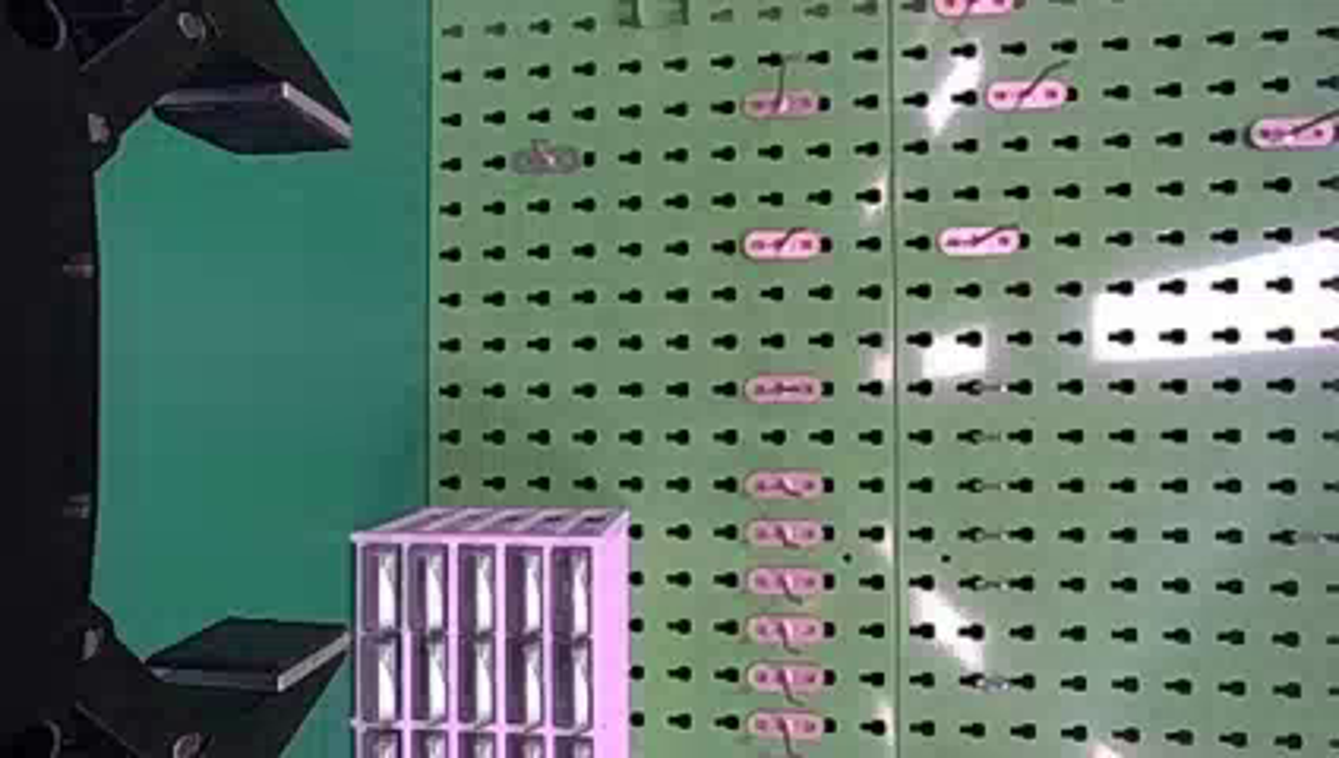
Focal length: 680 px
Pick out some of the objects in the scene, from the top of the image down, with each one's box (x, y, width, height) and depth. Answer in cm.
- green pegboard: [429, 0, 910, 758]; 69.7 cm
- pink pegboard hook: [985, 79, 86, 32]; 69.6 cm
- pink pegboard hook: [742, 88, 79, 32]; 71.6 cm
- pink pegboard hook: [1251, 114, 88, 38]; 66.9 cm
- pink pegboard hook: [938, 224, 85, 32]; 69.4 cm
- pink pegboard hook: [742, 227, 82, 35]; 71.0 cm
- pink pegboard hook: [745, 376, 79, 28]; 71.3 cm
- pink pegboard hook: [745, 471, 82, 28]; 71.2 cm
- pink pegboard hook: [745, 518, 79, 32]; 70.9 cm
- pink pegboard hook: [745, 568, 82, 35]; 70.6 cm
- pink pegboard hook: [748, 616, 79, 35]; 70.5 cm
- pink pegboard hook: [748, 660, 79, 41]; 70.5 cm
- pink pegboard hook: [748, 711, 76, 31]; 70.6 cm

